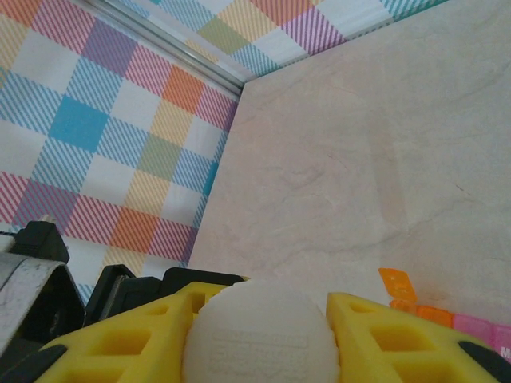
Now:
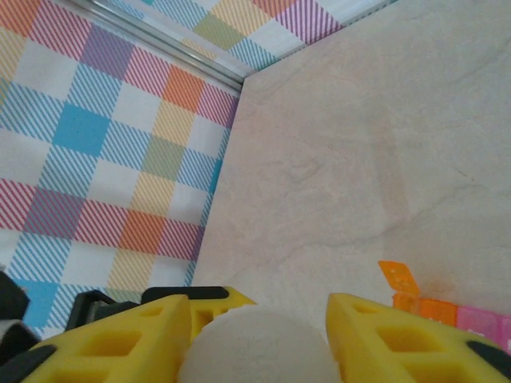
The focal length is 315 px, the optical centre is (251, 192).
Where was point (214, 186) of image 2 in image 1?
[209, 188]
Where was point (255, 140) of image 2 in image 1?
[254, 144]
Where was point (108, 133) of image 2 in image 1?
[105, 129]
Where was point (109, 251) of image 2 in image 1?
[100, 248]
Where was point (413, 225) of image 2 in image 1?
[411, 235]
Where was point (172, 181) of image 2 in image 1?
[166, 181]
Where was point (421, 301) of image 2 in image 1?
[418, 308]
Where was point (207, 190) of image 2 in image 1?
[201, 192]
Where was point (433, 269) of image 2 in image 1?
[429, 278]
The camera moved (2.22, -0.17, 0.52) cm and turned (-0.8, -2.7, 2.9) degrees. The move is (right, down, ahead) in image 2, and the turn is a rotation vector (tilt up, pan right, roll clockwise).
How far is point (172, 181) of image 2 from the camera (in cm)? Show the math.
Same point in image 1: (166, 181)
Lens distortion: small
Corrected for the turn = (166, 181) rotated by (0.8, 2.7, -2.9) degrees = (181, 181)
Shift in x = 181 - 172 = 9 px, too small to triangulate
Depth by eye ≈ 74.8 cm
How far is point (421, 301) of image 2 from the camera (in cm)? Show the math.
Same point in image 1: (418, 308)
Lens distortion: small
Corrected for the turn = (418, 308) rotated by (0.8, 2.7, -2.9) degrees = (442, 297)
Shift in x = 442 - 421 = 21 px
Pixels from centre = 442 - 251 = 191 px
Depth = (focal length · move right - pixels from centre · move ahead) / shift = (315 · 2.22 - 191 · 0.52) / 21 = (699.3 - 99.32) / 21 = 599.98 / 21 = 28.6 cm
